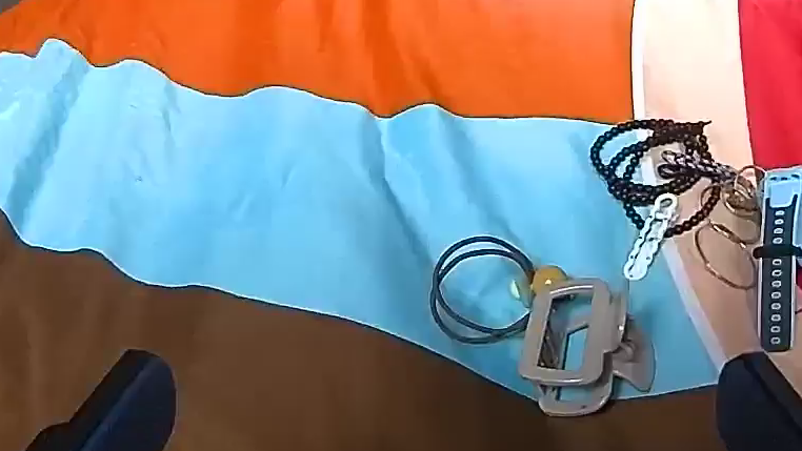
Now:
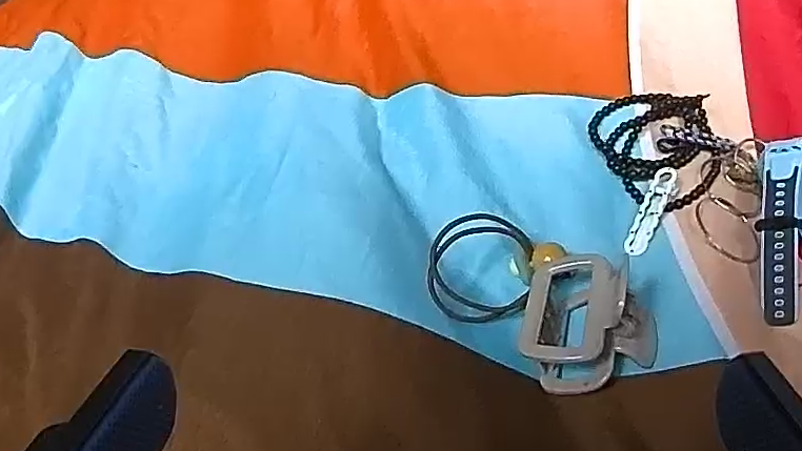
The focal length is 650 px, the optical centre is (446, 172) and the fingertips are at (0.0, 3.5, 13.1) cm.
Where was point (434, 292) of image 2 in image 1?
[437, 313]
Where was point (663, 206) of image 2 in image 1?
[663, 232]
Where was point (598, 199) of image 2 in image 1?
[599, 223]
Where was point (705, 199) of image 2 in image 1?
[705, 225]
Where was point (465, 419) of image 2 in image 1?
[465, 440]
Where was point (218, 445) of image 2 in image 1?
out of view
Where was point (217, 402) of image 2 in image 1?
[222, 417]
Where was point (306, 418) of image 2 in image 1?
[310, 435]
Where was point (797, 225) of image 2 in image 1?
[795, 253]
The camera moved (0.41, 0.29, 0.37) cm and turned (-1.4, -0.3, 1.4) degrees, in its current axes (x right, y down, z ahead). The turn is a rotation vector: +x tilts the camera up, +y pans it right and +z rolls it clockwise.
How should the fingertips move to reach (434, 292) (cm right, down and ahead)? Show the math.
In image 1: (437, 313)
Lens distortion: too large to triangulate
Depth ≈ 30.0 cm
Right of the camera = (x − centre x) × depth ÷ focal length = (434 − 446) × 30.0 ÷ 650 = -0.6 cm
Down from the camera = (y − centre y) × depth ÷ focal length = (292 − 172) × 30.0 ÷ 650 = 5.5 cm
From the fingertips = (right, down, depth) − fingertips = (-0.6, 5.5, 30.0) − (0.0, 3.5, 13.1) = (-0.6, 2.0, 16.9) cm
Between the fingers? no
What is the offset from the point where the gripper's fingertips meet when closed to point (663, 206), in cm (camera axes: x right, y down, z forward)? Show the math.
In image 1: (663, 232)
Lens distortion: small
Corrected for the turn = (663, 232) rotated by (1.4, 0.3, -1.4) degrees = (668, 211)
Parallax in x = 668 − 663 = 5 px, too small to triangulate
Depth ≈ 34.4 cm
Right of the camera ≈ 11.9 cm
Down from the camera ≈ 1.9 cm
From the fingertips = (right, down, depth) − fingertips = (11.9, 1.9, 34.4) − (0.0, 3.5, 13.1) = (11.9, -1.6, 21.3) cm
Between the fingers? no
